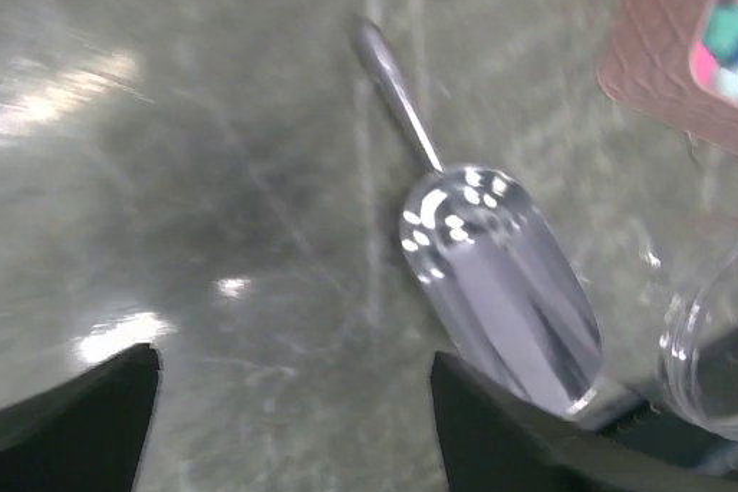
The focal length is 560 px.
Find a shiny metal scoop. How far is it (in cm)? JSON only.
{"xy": [488, 263], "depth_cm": 24.7}
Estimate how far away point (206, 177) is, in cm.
23.1
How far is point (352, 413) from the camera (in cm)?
28.2
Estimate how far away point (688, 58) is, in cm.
22.3
